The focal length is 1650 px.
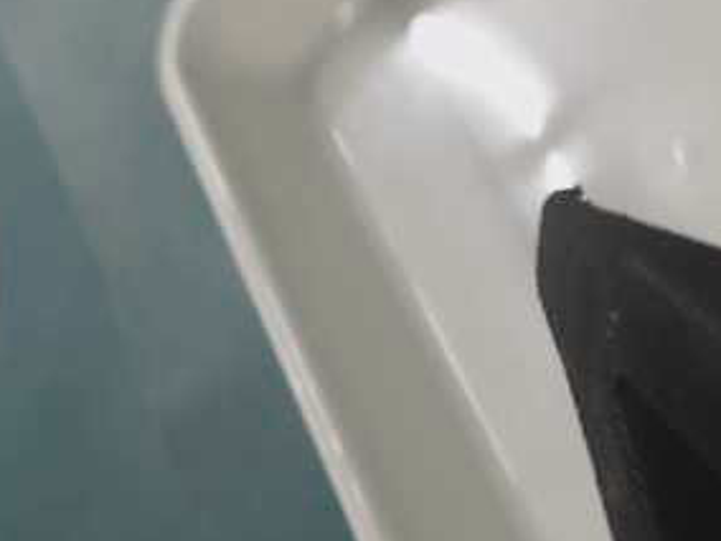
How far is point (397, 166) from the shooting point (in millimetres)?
467

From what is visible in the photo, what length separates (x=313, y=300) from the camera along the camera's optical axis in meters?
0.44

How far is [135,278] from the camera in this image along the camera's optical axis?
0.53m

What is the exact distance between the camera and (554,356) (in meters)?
0.42

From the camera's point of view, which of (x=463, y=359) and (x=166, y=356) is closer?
(x=463, y=359)

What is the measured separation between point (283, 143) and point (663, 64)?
0.12 m

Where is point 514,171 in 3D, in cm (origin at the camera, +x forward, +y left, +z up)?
(44.0, -4.1, 2.6)

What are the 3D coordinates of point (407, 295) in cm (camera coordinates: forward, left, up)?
(45.1, -1.3, -0.7)

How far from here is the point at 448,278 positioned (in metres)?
0.45

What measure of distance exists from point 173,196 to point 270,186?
74mm

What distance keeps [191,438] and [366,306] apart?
8.6 cm

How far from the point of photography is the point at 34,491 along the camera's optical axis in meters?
0.55

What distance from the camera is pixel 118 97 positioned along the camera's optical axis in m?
0.56

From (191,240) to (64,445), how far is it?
0.08m

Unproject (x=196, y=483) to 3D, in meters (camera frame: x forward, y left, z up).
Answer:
(0.496, 0.049, -0.064)

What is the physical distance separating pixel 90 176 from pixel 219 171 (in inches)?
4.66

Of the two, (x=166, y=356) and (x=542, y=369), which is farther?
(x=166, y=356)

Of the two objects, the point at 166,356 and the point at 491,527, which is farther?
the point at 166,356

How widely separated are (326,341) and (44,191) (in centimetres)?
18.6

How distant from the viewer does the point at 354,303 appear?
0.45 metres

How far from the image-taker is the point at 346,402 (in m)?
0.42
